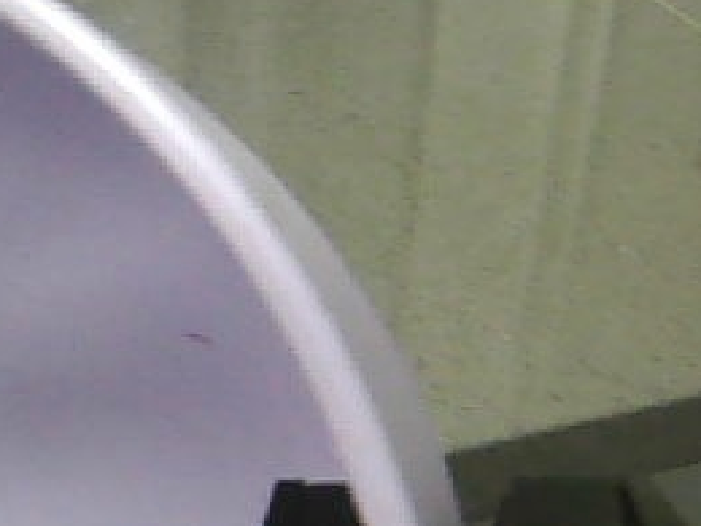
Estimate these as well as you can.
> distance camera pixel <454, 322>
A rough figure will do. Say it as you would aloud.
Sixty-six centimetres
> Range to pixel <303, 4>? A rough figure will do. Say it as you would aloud.
One hundred two centimetres
> the depth at pixel <52, 257>? A rough figure will do. Say it as you would aloud.
Fourteen centimetres
> I'd like to know the distance between pixel <95, 503> and pixel <629, 238>. A rough figure will do. Say it as you would aloud.
Sixty-two centimetres
> How far does pixel <52, 257> sit from pixel <454, 322>? A rough figure will do. Say it as you would aloud.
Fifty-two centimetres
> does pixel <95, 503> sit further than 8 centimetres away from the lens
True or false?
True
> Is it pixel <629, 238> or pixel <661, 468> that's farther from the camera?
Pixel <629, 238>
